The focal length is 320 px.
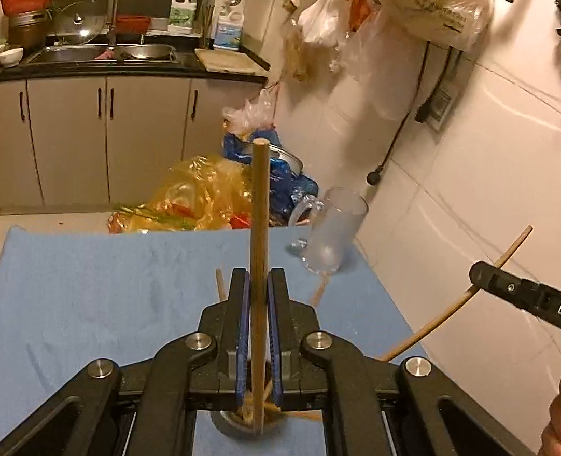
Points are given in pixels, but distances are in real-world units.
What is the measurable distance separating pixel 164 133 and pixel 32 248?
3.296ft

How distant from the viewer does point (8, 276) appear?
0.37 metres

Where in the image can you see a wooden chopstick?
[260, 244]

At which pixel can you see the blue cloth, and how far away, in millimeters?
[106, 296], 424 millimeters

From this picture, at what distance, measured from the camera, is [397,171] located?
0.71 m

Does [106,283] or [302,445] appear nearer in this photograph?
[302,445]

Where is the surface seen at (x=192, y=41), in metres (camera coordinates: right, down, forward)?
(-0.473, -1.011, 1.477)

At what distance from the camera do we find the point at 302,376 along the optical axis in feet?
0.24

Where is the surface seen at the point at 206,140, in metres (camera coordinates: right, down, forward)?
(-0.347, -0.407, 1.421)

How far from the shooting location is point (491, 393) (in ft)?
1.58

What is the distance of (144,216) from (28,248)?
448mm

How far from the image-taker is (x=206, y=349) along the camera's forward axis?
80 millimetres

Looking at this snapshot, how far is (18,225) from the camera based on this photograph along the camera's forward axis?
121.4 cm

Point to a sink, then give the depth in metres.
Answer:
[94,50], 1.140 metres

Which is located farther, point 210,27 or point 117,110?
point 210,27

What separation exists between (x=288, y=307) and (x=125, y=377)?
0.05m

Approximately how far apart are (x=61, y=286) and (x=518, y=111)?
31.95 inches

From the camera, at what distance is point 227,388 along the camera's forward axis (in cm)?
7.1

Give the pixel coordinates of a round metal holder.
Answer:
(246, 423)

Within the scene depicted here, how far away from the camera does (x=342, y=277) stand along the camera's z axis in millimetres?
604

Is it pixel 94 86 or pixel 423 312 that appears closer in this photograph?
pixel 423 312
